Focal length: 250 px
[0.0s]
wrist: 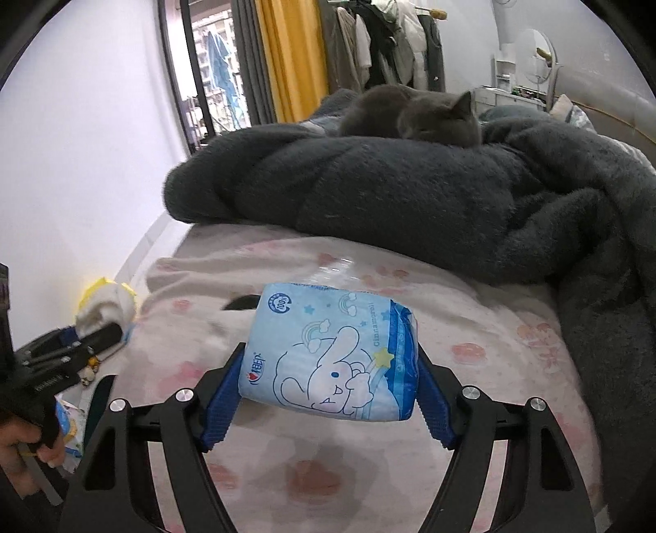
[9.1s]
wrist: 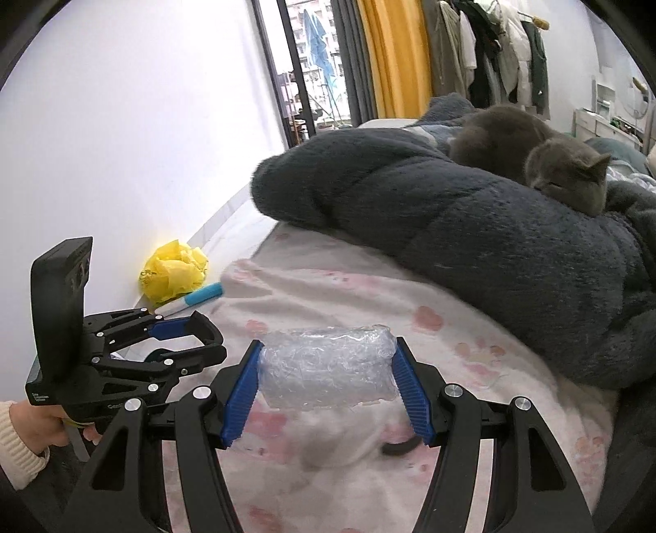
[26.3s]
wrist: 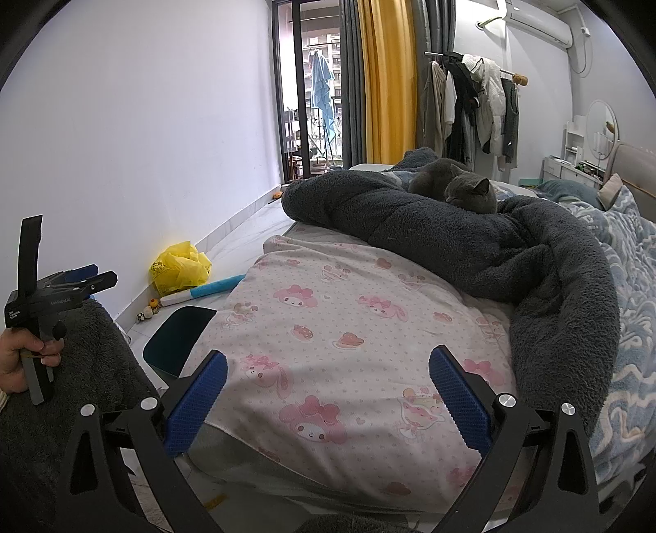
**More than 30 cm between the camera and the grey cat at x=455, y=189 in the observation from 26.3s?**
yes

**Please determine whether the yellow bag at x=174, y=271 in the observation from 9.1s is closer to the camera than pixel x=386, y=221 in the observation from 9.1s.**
no

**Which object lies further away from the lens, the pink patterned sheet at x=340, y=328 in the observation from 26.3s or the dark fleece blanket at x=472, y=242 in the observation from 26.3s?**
Farther: the dark fleece blanket

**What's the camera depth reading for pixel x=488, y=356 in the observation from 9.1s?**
18.8 cm from the camera.

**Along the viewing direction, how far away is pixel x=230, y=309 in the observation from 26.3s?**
Depth: 37.3 cm.

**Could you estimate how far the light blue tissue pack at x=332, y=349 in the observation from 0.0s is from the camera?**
It's about 9.7 cm away.

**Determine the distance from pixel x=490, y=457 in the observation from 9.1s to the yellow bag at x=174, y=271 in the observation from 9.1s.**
The distance is about 112.0 cm.

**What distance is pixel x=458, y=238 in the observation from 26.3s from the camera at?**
Depth: 38.9 cm.

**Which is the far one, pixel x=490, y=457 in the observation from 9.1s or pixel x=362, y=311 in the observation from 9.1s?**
I'd go with pixel x=362, y=311 in the observation from 9.1s.

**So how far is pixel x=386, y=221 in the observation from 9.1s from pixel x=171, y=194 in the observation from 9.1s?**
Straight line: 122.5 cm.

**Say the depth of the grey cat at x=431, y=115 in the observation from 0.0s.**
Depth: 23.8 cm.

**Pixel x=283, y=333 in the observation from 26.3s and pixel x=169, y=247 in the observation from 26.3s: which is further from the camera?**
Pixel x=169, y=247 in the observation from 26.3s sits farther back.

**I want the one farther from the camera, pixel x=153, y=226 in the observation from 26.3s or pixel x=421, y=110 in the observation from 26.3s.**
The farther one is pixel x=421, y=110 in the observation from 26.3s.

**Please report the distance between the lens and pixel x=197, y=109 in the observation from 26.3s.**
It's roughly 115.4 cm from the lens.

